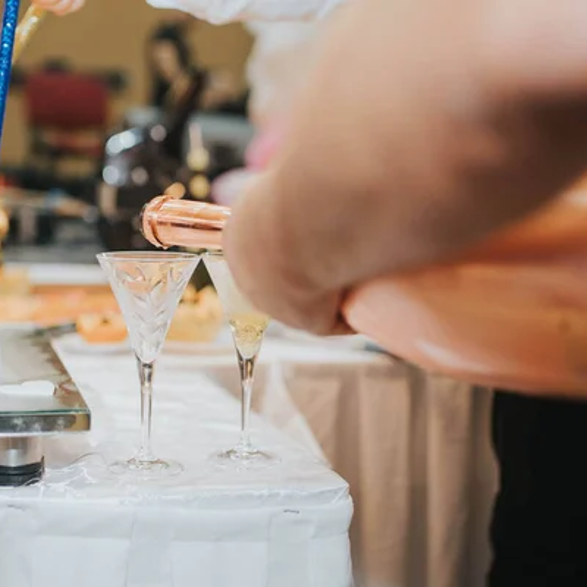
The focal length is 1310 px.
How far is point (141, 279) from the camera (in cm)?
112.4
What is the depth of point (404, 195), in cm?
63.8
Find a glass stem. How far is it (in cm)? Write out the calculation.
Position in the image: (146, 410)
Edge pixels: (146, 363), (146, 461)
Size in pixels = 461 - 363 = 98 px
True size ≈ 8.7 cm
Distance from the camera = focal length · true size / size in pixels = 1310 · 8.7 / 98 = 116.3 cm
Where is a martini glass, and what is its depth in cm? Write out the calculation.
Position in the image: (147, 330)
Edge pixels: (144, 474), (153, 251)
Size in pixels = √((153 - 144)² + (474 - 251)²) = 223 px
True size ≈ 19.3 cm
Distance from the camera = focal length · true size / size in pixels = 1310 · 19.3 / 223 = 113.4 cm
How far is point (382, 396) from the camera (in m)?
1.678
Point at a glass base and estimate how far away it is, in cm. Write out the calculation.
Position in the image: (146, 468)
Edge pixels: (109, 468), (181, 468)
Size in pixels = 181 - 109 = 72 px
True size ≈ 6.3 cm
Distance from the camera = focal length · true size / size in pixels = 1310 · 6.3 / 72 = 114.6 cm
